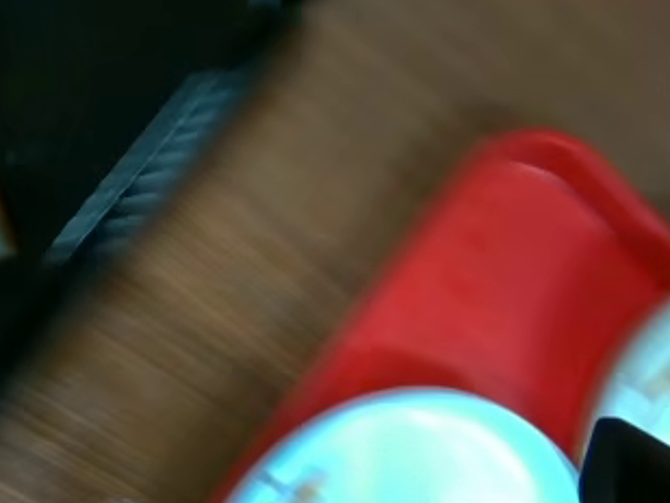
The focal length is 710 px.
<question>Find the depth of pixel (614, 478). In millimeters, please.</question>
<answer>95 mm.</answer>
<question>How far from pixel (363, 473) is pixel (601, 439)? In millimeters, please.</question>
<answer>216 mm.</answer>
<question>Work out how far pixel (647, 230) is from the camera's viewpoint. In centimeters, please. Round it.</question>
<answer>34 cm.</answer>
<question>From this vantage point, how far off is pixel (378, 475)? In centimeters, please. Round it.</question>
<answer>31 cm.</answer>
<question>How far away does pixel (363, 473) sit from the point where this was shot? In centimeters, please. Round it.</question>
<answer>30 cm.</answer>
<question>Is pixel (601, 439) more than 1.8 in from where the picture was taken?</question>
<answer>Yes.</answer>
